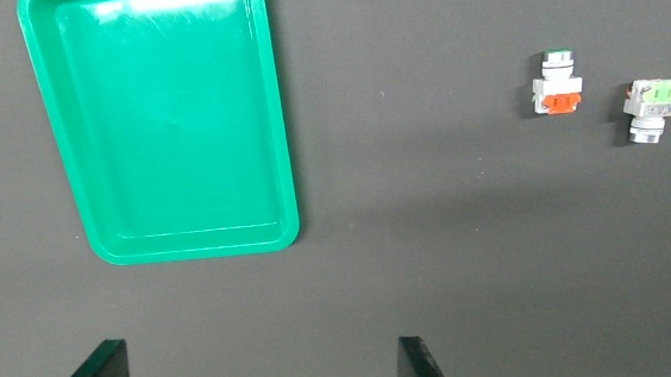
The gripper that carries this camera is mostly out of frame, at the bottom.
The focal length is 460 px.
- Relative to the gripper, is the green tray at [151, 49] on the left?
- Yes
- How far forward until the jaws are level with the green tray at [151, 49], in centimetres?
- Around 37 centimetres to go.
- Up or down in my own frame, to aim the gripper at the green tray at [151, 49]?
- Move up.
